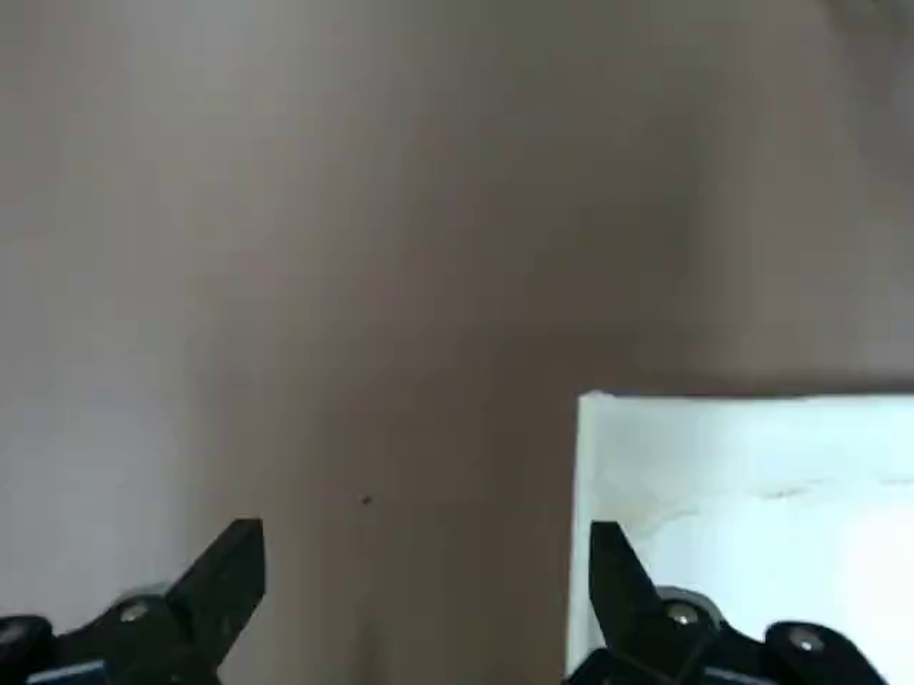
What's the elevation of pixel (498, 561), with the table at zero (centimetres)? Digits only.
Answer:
0
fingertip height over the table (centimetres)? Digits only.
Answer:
9
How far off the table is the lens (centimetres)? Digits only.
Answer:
25
